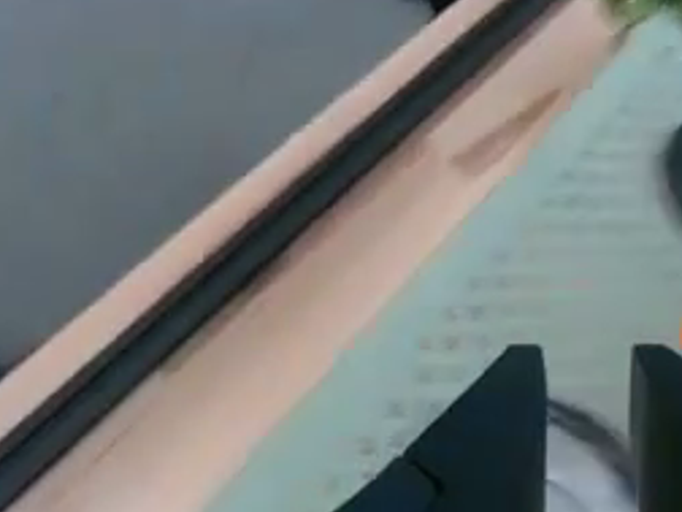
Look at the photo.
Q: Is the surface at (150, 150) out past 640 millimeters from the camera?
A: yes
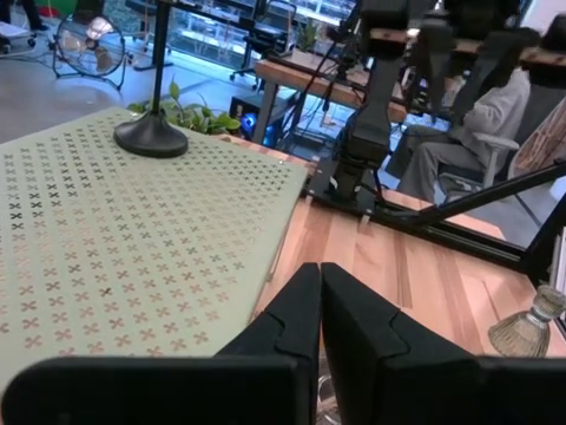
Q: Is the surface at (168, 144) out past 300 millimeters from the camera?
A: yes
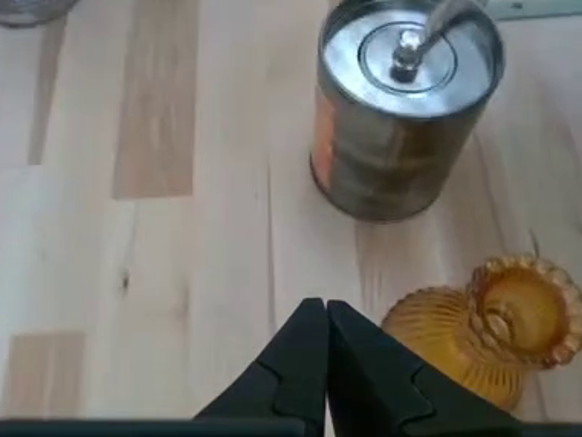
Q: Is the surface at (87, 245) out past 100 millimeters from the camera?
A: yes
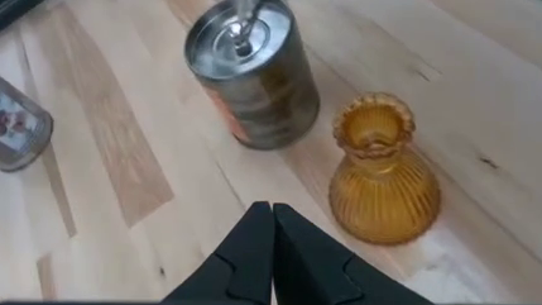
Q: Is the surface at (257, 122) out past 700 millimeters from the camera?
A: no
